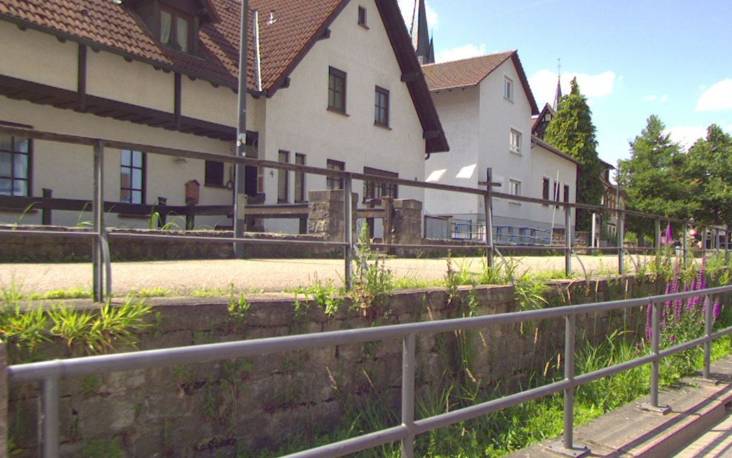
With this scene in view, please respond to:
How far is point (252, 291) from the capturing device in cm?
429

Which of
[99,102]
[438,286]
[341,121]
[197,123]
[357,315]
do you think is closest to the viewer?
[357,315]

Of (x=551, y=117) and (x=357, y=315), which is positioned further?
(x=551, y=117)

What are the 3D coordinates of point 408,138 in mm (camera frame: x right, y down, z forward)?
(1522, -3193, 22005)

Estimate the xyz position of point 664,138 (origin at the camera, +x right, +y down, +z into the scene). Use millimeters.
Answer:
(34268, -9918, 70694)

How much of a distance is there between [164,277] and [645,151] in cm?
7337

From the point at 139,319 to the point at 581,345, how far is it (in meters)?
5.62

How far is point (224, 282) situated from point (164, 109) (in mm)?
9898

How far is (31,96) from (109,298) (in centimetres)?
1030

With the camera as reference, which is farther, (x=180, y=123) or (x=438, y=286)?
(x=180, y=123)

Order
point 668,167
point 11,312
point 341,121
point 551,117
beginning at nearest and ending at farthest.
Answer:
point 11,312
point 341,121
point 551,117
point 668,167

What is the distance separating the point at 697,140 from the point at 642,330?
73.7 m

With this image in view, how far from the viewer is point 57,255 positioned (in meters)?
6.18

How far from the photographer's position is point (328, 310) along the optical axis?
434cm

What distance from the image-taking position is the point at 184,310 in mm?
3641

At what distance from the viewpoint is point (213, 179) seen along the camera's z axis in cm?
1617

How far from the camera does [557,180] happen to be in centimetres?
4217

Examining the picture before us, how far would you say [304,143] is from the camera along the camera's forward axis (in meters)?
17.0

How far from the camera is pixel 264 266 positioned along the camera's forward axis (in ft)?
21.3

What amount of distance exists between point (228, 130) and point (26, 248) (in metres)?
9.28

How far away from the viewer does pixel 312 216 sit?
393 inches

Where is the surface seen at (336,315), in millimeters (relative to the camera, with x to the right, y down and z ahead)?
(-221, 614, 4390)

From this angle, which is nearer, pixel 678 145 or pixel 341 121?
pixel 341 121
